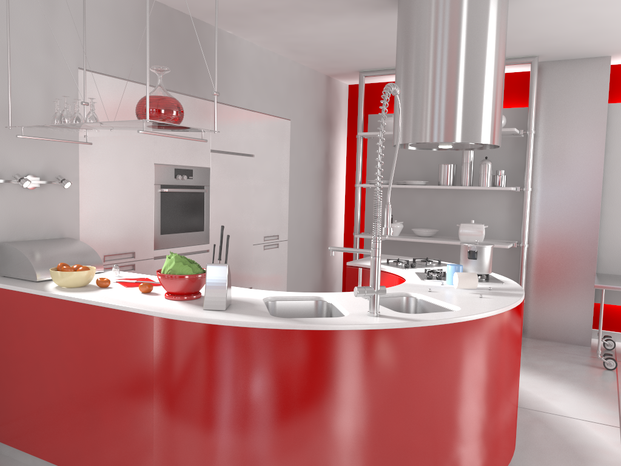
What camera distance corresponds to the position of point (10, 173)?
9.16 ft

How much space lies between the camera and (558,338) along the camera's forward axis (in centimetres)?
504

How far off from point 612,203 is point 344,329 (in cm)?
390

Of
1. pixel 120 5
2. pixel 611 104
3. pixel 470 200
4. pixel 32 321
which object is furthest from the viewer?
pixel 470 200

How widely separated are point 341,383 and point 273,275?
3.17 meters

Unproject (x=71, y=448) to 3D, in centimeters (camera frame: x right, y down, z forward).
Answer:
(-106, 95, 238)

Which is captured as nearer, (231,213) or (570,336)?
(231,213)

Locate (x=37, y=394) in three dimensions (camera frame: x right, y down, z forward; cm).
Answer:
(-126, 74, 248)

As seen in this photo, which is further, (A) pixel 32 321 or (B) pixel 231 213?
(B) pixel 231 213

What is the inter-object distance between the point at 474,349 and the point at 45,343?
188cm

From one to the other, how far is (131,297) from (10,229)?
3.19 feet

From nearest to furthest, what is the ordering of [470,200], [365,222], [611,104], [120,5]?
[120,5], [611,104], [470,200], [365,222]

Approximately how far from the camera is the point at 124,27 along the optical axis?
3.38 m

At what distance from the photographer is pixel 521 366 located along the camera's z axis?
14.1ft

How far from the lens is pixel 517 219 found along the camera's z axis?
17.1 feet

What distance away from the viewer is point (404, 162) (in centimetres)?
572

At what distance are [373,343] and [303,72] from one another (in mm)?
3946

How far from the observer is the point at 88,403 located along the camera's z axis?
2.31 meters

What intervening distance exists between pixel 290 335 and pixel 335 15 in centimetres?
268

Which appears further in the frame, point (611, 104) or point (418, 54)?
point (611, 104)

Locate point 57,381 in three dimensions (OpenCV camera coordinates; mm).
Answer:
(-1128, 662, 2403)

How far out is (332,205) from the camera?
6132mm

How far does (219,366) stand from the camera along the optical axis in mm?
2003
